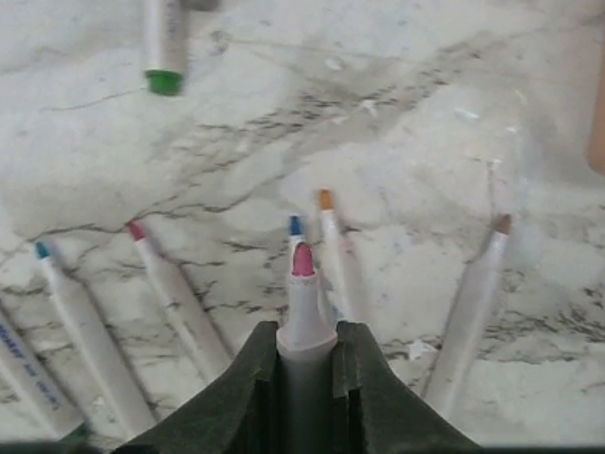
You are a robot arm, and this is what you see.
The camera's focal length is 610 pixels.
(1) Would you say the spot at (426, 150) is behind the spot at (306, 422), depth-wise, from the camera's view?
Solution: yep
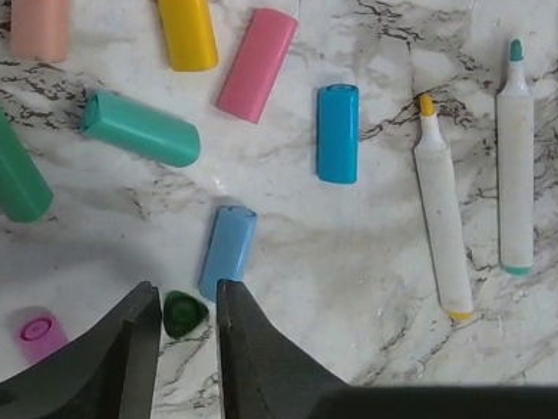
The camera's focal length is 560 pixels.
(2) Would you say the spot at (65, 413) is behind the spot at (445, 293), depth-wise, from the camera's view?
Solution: nope
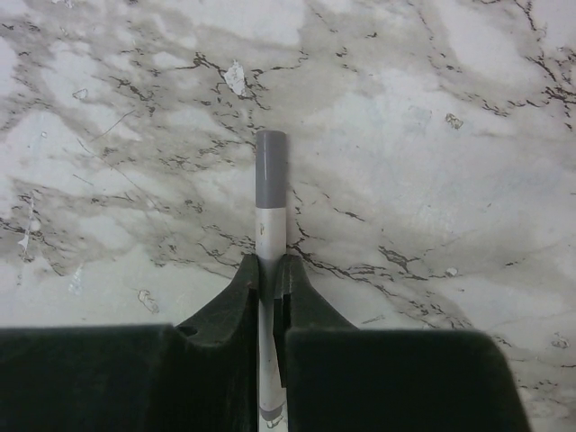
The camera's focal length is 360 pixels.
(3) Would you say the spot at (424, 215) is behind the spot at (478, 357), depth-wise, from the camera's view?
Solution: yep
